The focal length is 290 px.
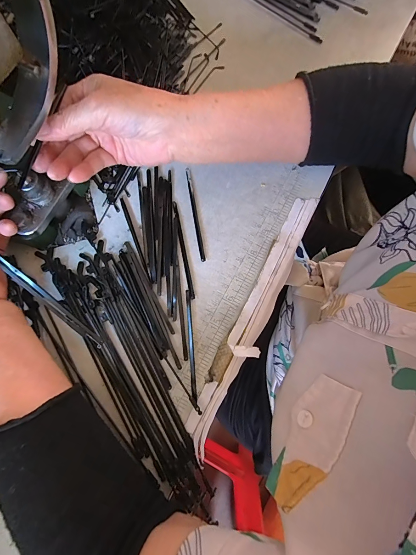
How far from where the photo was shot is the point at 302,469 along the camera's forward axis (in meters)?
0.202

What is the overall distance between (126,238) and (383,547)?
0.908 ft

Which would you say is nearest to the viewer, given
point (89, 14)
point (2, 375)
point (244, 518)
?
point (2, 375)

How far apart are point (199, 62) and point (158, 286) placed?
10.13 inches

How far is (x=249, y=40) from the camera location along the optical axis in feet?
1.087

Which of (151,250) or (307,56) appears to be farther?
(307,56)

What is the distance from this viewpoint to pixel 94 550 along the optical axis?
0.563 feet

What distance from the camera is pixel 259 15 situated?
0.339 m

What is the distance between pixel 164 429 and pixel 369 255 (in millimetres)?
244

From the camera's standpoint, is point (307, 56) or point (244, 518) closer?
point (307, 56)

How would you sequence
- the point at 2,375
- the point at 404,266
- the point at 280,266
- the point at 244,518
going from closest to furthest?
the point at 2,375
the point at 404,266
the point at 280,266
the point at 244,518

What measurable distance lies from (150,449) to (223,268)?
170mm

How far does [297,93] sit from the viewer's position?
0.788ft

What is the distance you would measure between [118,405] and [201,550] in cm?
12.6

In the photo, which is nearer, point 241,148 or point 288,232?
point 241,148

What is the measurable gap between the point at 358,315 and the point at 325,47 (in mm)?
309

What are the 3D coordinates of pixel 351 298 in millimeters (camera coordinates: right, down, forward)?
(126, 18, 257)

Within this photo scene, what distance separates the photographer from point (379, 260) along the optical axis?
0.254 m

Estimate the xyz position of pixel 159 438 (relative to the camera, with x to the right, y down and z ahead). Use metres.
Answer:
(-0.041, 0.137, 0.252)

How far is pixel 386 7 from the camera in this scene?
34.4 centimetres

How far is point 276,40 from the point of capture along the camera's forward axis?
1.088 feet

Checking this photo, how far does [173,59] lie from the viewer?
0.318 meters

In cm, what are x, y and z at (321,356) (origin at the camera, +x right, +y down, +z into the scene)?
(9.5, 6.6, 24.6)
